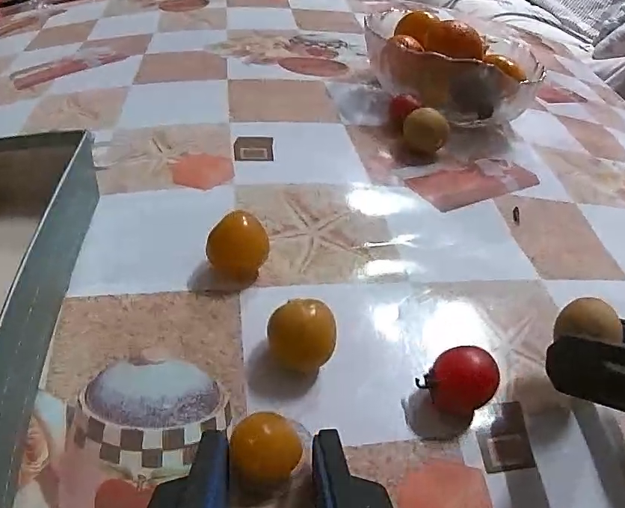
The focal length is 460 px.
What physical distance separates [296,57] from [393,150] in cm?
14.3

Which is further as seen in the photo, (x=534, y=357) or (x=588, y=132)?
(x=588, y=132)

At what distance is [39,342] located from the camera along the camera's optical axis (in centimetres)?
12.6

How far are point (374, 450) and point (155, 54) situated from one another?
0.33 meters

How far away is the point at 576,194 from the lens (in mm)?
253

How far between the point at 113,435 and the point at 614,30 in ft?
4.13

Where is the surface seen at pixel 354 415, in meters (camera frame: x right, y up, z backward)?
(0.014, -0.049, -0.135)

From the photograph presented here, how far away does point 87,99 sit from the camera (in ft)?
0.88

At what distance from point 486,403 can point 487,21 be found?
56.1 centimetres

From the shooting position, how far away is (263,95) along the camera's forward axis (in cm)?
28.2

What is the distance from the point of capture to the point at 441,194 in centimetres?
22.5

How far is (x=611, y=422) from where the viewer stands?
141mm

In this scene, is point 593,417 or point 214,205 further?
point 214,205

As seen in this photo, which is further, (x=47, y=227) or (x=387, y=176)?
(x=387, y=176)

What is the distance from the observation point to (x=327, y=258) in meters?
0.18

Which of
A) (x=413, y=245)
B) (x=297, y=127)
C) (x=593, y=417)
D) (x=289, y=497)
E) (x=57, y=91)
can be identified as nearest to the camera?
(x=289, y=497)

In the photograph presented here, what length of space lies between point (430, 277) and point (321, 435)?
0.299 ft

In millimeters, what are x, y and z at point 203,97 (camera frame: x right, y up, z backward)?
(-66, 100, -274)

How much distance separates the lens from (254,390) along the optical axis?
13.6cm

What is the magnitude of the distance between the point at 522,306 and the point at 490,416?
5.7 centimetres

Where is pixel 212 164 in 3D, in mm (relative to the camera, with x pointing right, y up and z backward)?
(-48, 45, -220)

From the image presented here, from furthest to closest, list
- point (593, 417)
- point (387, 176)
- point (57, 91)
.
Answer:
point (57, 91) > point (387, 176) > point (593, 417)

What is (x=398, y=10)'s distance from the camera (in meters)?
0.32
